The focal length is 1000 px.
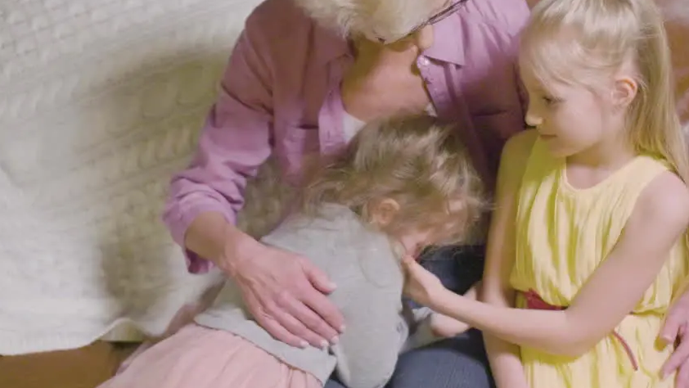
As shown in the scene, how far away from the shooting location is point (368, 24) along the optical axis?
1272 millimetres

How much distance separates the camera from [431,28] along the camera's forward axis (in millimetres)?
1400

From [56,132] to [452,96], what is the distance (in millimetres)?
676

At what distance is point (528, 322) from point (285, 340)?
322 millimetres

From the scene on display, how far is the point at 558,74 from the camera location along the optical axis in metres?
1.17

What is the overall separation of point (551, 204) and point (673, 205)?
0.17 metres

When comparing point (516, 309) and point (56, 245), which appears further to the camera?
point (56, 245)

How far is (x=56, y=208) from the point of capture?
5.55 feet

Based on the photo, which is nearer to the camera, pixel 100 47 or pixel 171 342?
pixel 171 342

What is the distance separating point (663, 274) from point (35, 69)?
41.9 inches

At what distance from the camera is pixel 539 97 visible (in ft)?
3.96

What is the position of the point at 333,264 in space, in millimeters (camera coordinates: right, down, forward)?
(-15, 96, 1353)

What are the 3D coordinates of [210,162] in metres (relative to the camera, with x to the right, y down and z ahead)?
(-0.20, -0.05, 1.50)

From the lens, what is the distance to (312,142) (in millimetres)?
1508

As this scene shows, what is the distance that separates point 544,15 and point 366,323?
469mm

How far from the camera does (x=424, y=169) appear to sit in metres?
1.32

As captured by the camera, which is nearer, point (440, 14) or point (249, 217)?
point (440, 14)

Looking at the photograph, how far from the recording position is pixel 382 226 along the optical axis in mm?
1355

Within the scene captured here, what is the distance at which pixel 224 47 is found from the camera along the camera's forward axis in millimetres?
1688

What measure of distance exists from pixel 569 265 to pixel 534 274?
0.17ft

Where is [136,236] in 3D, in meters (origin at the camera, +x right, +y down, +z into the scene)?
(-0.34, 0.07, 1.67)
